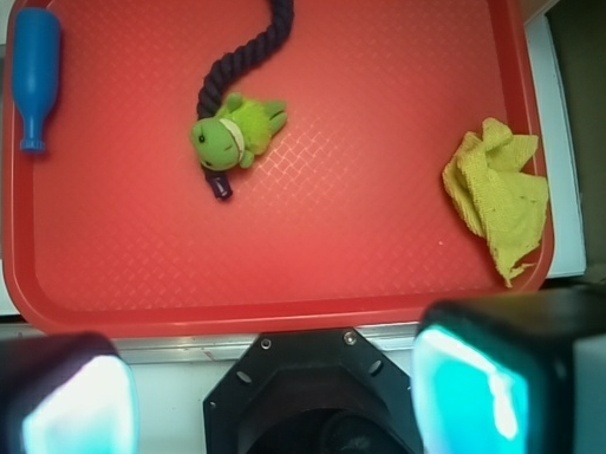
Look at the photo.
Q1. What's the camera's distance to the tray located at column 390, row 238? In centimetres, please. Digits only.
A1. 31.4

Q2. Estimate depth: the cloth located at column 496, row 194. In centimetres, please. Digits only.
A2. 30.3

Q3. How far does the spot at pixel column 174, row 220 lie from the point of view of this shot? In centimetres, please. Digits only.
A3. 30.3

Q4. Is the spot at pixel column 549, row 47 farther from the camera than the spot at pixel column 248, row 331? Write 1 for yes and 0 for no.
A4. 1

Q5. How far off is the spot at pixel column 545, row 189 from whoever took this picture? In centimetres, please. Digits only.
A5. 31.2

